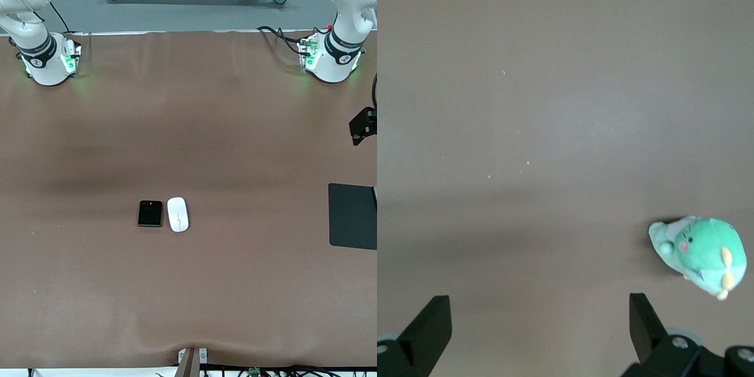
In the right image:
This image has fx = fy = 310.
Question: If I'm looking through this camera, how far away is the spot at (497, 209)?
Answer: About 61.2 cm from the camera.

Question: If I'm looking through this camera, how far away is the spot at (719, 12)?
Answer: About 58.3 cm from the camera.

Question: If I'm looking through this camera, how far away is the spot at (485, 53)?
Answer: About 57.4 cm from the camera.

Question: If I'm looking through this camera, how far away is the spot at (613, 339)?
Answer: About 65.6 cm from the camera.

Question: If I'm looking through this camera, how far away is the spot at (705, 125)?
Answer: About 60.8 cm from the camera.

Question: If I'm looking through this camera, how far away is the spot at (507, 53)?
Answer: About 57.6 cm from the camera.

